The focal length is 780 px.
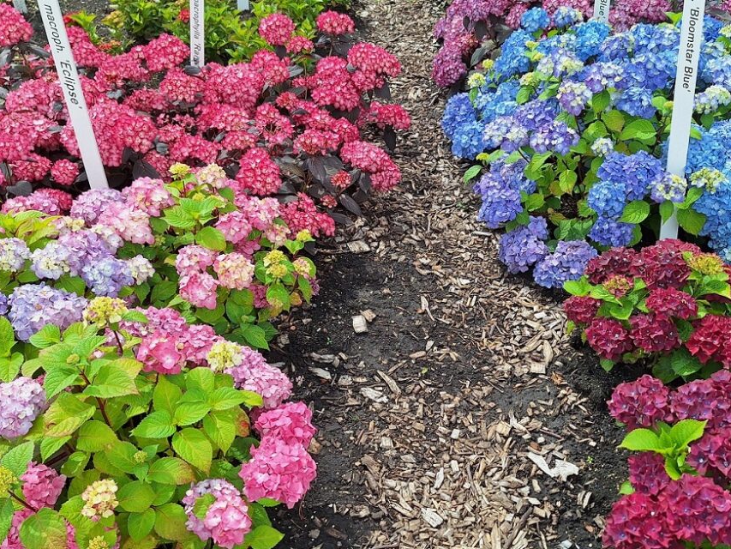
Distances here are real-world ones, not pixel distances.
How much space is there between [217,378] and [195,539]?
0.48 meters

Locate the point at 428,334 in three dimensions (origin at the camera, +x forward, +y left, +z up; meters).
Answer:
(3.42, -0.28, -0.27)

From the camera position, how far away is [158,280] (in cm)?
311

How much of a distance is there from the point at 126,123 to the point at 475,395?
199 centimetres

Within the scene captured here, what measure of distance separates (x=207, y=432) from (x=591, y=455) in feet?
4.67

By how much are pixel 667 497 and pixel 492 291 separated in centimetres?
154

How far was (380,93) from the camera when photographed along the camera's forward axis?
4488mm

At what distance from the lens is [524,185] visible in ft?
11.8

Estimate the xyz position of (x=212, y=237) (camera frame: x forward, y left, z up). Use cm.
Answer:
(299, 58, 14)

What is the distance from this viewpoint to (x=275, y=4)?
16.7 ft

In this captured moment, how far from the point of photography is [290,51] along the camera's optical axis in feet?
14.4

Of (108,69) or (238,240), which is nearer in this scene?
(238,240)

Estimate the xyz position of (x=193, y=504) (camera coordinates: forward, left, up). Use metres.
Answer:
(2.27, 0.49, -0.66)

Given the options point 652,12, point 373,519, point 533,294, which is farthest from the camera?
point 652,12

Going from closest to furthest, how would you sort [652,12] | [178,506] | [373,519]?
1. [178,506]
2. [373,519]
3. [652,12]

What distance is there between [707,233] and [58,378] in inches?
104

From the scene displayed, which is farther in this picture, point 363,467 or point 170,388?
point 363,467

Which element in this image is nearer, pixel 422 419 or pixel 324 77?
pixel 422 419

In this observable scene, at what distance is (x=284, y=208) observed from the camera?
11.6 ft

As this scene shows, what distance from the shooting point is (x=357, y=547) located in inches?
105

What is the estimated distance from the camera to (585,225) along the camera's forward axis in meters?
3.50

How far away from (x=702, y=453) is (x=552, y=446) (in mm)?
729

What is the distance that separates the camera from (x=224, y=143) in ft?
12.2
